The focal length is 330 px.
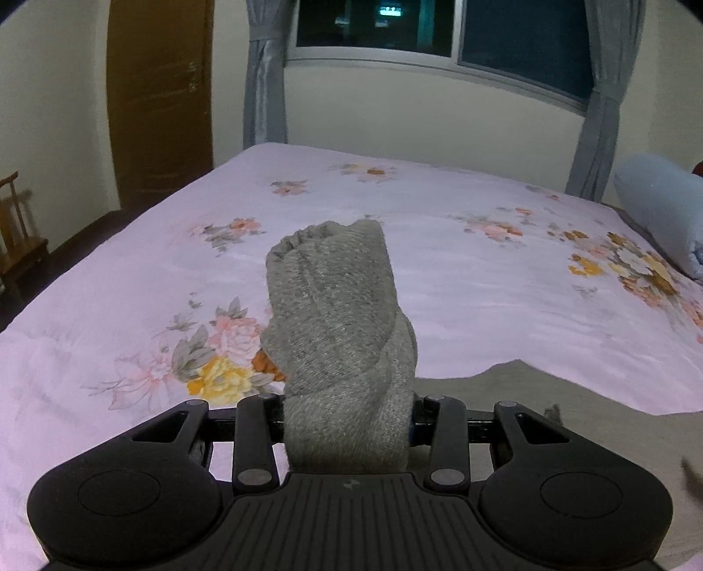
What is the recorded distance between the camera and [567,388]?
269 mm

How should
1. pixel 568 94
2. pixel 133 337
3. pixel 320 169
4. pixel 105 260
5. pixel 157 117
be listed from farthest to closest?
pixel 157 117 → pixel 568 94 → pixel 320 169 → pixel 105 260 → pixel 133 337

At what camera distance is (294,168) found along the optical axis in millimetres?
884

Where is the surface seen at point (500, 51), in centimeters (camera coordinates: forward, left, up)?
(114.5, -74.4, 125.0)

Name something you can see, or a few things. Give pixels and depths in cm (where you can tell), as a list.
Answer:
- grey pants (338, 316)
- brown door (158, 96): 134.2 cm
- curtained window (439, 31)
- wooden chair (26, 250)
- floral bed sheet (462, 272): 46.6 cm

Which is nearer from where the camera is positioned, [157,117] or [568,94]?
[568,94]

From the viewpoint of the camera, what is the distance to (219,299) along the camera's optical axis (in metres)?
0.390

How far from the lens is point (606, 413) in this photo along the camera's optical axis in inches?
9.61

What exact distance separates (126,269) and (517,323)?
56.3cm

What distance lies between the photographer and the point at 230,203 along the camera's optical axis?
636mm

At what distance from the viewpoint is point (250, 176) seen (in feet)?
2.581

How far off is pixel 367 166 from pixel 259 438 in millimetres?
1000

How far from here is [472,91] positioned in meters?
1.243

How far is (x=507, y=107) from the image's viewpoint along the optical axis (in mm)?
1250

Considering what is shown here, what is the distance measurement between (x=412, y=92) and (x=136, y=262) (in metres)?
1.404

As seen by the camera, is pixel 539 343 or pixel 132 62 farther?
pixel 132 62

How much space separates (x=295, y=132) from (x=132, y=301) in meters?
1.396

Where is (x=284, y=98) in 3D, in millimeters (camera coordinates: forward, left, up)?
(1378, 322, 1012)
